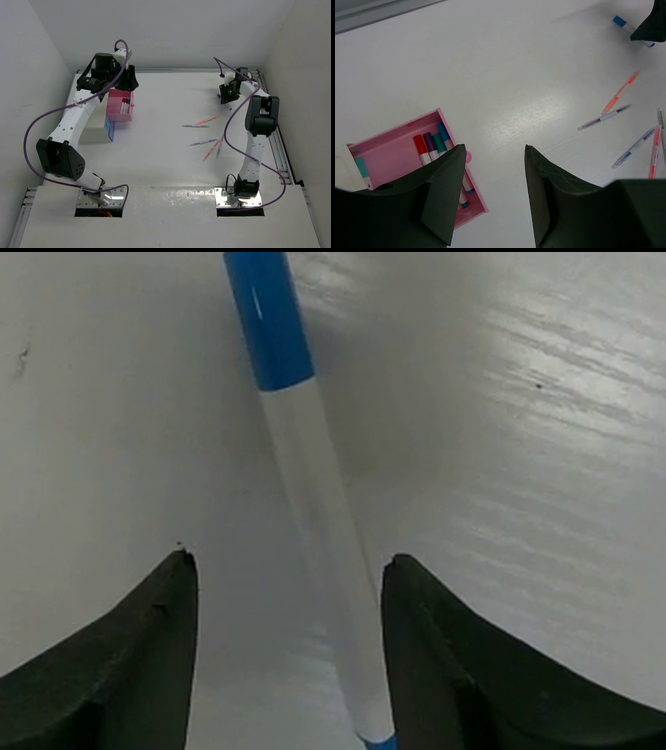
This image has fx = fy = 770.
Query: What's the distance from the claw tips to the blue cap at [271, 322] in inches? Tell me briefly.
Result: About 1.9 in straight-line.
